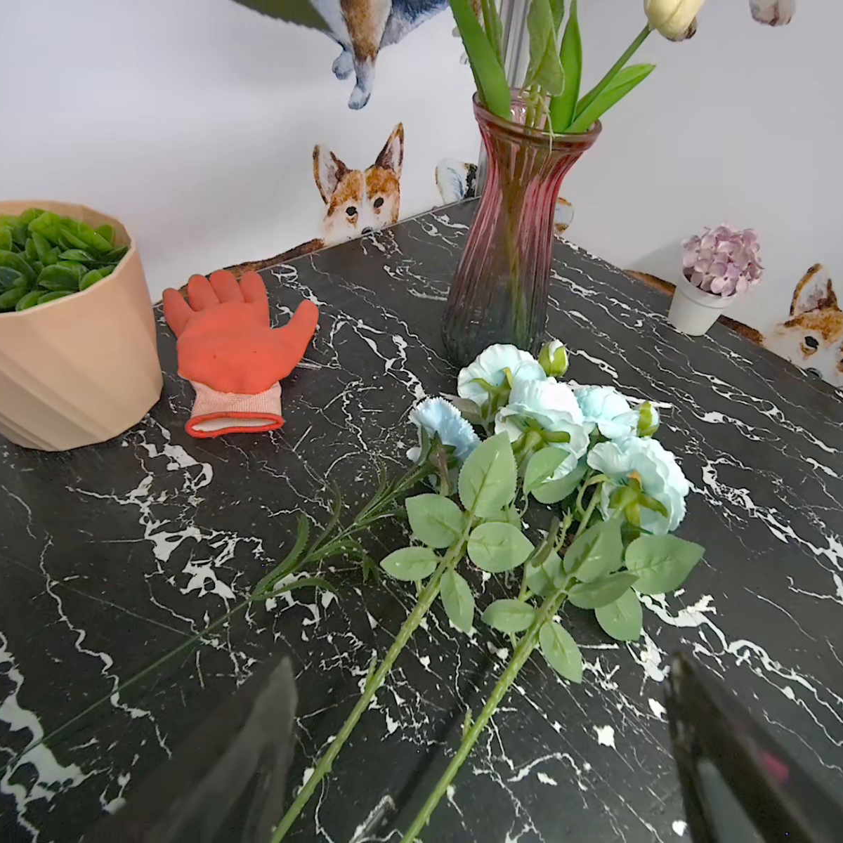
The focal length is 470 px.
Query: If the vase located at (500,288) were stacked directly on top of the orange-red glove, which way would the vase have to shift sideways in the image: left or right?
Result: left
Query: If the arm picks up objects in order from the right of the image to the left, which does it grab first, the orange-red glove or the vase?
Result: the vase
